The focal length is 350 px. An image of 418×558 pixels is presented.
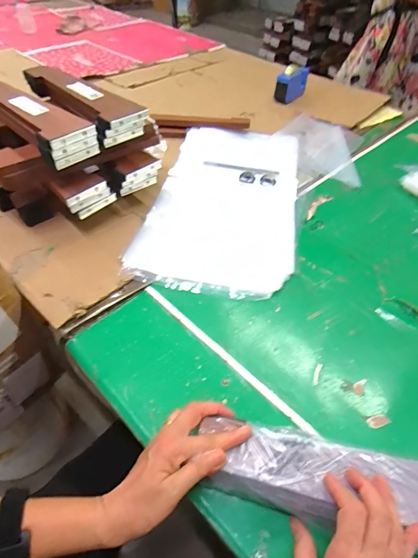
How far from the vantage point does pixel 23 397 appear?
657 mm

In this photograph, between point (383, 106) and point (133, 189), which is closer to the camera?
point (133, 189)

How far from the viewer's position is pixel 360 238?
2.236ft

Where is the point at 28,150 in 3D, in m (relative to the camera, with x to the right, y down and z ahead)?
(-0.300, -0.213, 0.588)

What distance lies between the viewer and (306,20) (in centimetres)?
180.6

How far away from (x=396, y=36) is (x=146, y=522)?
1541 millimetres

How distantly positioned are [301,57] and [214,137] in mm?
1510

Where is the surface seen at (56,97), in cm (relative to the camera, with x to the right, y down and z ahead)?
(-28.6, -34.1, 66.5)

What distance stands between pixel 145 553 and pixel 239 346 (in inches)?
26.44

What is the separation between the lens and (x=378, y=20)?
47.63 inches

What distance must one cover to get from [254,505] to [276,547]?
0.137 feet

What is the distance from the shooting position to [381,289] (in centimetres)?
58.9

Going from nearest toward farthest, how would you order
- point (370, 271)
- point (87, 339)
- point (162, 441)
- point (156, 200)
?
point (162, 441) → point (87, 339) → point (370, 271) → point (156, 200)

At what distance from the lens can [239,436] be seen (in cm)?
38.2

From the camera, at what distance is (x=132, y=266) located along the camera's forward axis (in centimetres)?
59.9

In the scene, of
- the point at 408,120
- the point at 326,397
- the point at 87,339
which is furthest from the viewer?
the point at 408,120

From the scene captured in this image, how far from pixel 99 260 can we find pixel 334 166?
590 millimetres

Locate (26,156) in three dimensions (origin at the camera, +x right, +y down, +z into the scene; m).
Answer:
(-0.300, -0.200, 0.581)

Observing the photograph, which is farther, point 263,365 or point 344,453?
point 263,365

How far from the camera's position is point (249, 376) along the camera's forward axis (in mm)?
485

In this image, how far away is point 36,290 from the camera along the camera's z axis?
1.860ft

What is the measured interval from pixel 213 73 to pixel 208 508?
4.078ft
